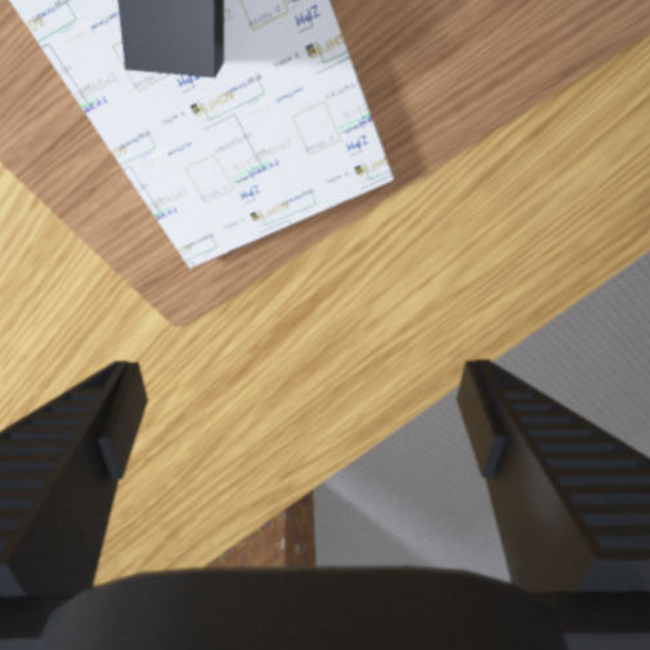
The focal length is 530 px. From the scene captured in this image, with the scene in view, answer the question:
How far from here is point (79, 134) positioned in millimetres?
348

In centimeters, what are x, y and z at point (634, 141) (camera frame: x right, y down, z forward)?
(21.7, -12.8, 37.6)

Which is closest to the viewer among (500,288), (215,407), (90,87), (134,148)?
(90,87)

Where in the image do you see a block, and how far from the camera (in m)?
(171,17), 0.261 m

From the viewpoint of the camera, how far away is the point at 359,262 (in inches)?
16.52

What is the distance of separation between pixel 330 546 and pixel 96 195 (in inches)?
77.06

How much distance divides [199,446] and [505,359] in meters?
1.207

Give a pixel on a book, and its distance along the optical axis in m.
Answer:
[230, 128], 0.339 m

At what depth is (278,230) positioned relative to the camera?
397 mm

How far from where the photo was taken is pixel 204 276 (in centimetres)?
41.7

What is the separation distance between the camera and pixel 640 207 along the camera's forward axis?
0.406 m

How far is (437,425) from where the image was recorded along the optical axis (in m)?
1.693

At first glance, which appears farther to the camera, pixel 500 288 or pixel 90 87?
pixel 500 288

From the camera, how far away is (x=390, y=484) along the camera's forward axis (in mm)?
1857

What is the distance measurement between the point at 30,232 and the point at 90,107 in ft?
0.384

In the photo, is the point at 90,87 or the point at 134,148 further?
the point at 134,148

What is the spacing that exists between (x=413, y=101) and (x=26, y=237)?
29.7 cm

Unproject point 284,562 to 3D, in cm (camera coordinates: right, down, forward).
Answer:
(-11.1, 66.0, 144.9)

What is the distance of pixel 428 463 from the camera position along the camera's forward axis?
1.801m
